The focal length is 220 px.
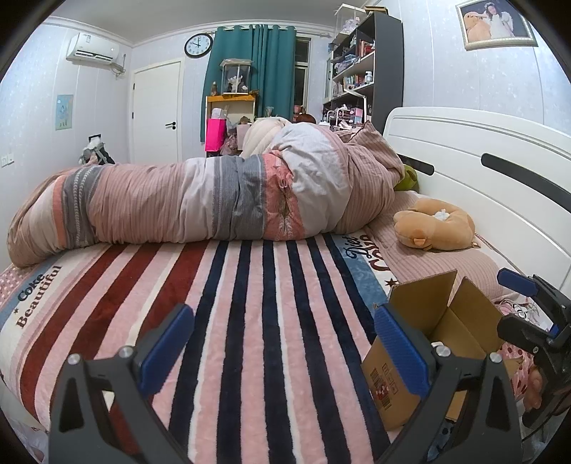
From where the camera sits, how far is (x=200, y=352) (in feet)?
1.06

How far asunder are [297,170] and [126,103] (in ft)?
11.39

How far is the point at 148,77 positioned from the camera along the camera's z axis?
2.06 metres

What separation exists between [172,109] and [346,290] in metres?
3.27

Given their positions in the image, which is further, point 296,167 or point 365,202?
point 365,202

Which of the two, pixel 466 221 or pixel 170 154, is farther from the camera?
pixel 170 154

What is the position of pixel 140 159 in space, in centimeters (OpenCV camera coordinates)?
(-223.9, -127.5, 267.7)

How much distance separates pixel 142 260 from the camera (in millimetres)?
534

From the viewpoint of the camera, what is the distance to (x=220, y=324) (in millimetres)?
387

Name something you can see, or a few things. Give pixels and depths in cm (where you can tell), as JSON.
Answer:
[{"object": "tan plush toy", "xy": [434, 225], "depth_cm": 51.2}, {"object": "white headboard", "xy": [482, 171]}]

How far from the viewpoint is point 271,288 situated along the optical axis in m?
0.50

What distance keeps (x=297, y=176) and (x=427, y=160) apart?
31.51 inches

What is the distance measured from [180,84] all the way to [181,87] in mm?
59

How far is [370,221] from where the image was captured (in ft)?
2.57

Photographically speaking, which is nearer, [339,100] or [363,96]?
[363,96]

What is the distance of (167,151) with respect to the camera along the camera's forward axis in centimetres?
269.8

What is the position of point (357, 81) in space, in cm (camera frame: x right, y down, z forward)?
(68.4, -151.9, 158.6)

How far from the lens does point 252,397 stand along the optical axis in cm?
26.4
